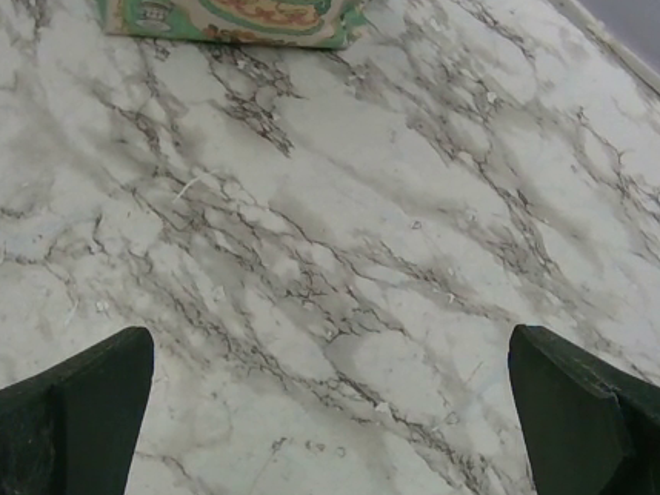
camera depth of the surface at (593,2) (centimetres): 58.3
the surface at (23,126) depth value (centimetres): 41.3
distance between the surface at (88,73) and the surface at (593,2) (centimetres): 46.7
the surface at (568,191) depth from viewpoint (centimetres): 46.8
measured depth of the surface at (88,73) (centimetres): 44.4
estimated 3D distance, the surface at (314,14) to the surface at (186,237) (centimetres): 18.6
